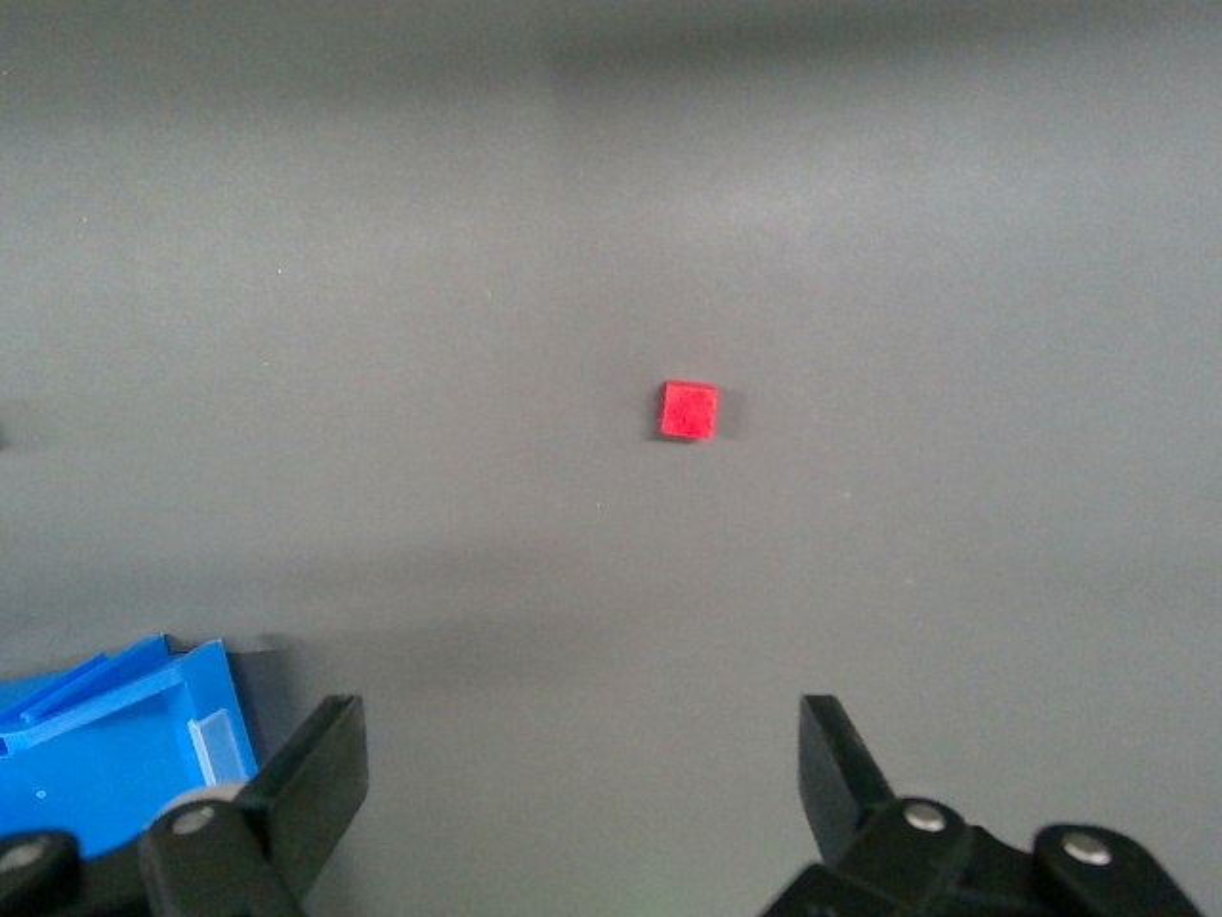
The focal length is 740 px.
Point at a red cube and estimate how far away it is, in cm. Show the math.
Pixel: (690, 402)
Edge pixels: (686, 438), (692, 383)
Span in the image = sqrt((692 - 686)**2 + (438 - 383)**2) = 55 px
Real span ~ 4.0 cm
Depth = focal length * real span / span in the image = 740 * 4.0 / 55 = 53.8 cm
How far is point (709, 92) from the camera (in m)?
0.514
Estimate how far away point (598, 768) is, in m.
0.610
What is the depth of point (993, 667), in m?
0.586
